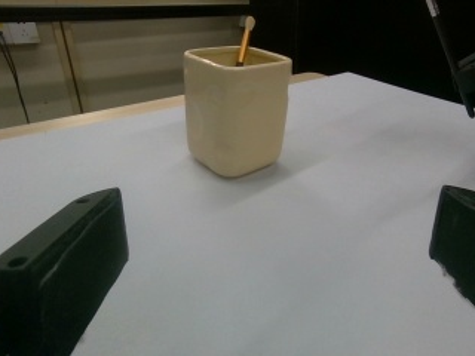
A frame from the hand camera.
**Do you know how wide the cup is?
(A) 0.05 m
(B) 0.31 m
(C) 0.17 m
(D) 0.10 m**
(D)

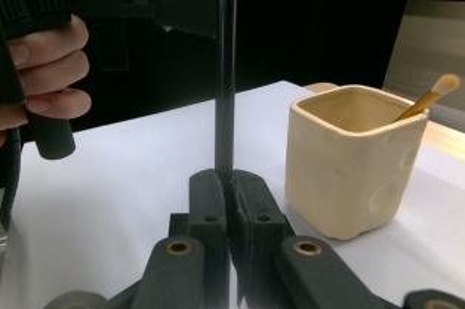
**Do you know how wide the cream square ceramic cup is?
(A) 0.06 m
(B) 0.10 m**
(B)

